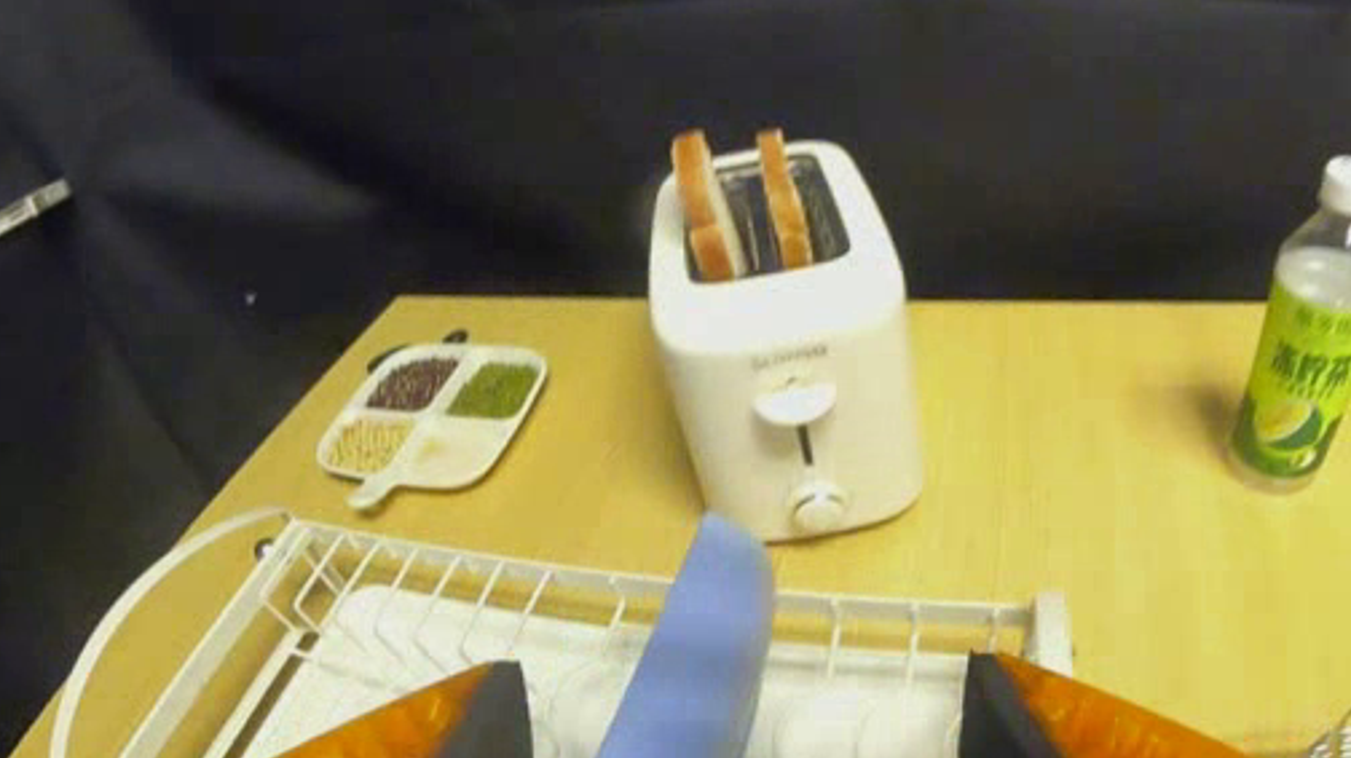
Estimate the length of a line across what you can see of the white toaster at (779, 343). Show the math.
Real span ≈ 11.2 cm
Opposite edges: (663, 367), (905, 319)
Span in pixels = sqrt((905 - 663)^2 + (367 - 319)^2) = 247 px
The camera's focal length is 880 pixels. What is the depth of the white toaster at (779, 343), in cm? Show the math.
Depth = focal length * real span / span in pixels = 880 * 11.2 / 247 = 39.9 cm
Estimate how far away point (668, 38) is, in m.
0.592
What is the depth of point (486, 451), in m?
0.545
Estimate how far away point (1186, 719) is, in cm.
32.7
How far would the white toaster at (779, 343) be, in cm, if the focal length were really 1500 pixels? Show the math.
Depth = focal length * real span / span in pixels = 1500 * 11.2 / 247 = 68.0 cm
